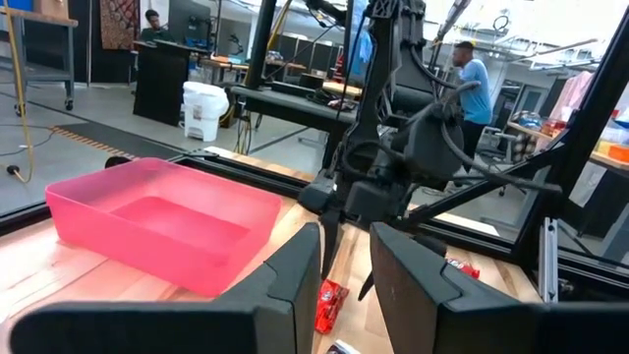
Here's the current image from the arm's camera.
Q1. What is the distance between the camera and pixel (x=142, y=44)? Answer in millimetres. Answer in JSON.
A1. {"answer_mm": 3867}

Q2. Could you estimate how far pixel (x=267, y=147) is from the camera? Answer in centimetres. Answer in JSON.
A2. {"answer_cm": 394.5}

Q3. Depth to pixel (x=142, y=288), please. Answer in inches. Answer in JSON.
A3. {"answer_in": 13.9}

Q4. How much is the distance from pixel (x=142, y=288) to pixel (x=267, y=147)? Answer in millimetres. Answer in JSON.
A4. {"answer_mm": 3655}

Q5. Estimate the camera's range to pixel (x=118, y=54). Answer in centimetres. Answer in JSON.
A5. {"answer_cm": 478.0}

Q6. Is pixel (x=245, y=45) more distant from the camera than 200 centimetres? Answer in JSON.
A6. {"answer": true}

